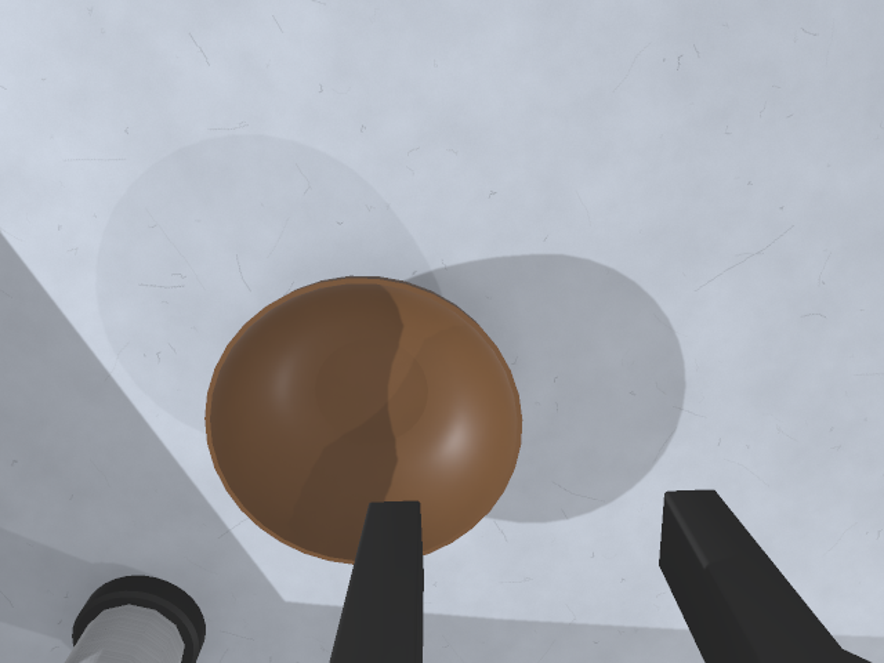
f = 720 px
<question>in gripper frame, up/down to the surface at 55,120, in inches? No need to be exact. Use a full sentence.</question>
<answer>For the arm to point straight at the surface at 55,120, its up/down shift in the gripper's own frame is 2in up.</answer>
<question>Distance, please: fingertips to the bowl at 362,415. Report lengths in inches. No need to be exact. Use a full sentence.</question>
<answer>The gap from the gripper tips to the bowl is around 15in.</answer>
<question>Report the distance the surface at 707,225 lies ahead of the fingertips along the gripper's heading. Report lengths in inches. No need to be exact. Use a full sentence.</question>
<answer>Looking down the gripper's axis, the fingertips are behind the surface at 707,225 by 14in.</answer>
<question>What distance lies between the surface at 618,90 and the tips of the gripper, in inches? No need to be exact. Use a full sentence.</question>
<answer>Distance from the claw tips to the surface at 618,90 is estimated at 14in.</answer>
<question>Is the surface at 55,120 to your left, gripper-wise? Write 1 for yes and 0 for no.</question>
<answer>1</answer>
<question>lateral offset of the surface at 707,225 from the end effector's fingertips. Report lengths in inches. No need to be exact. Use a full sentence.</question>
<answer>Seen from the wrist camera, the surface at 707,225 is offset from the fingertips by 6in right.</answer>
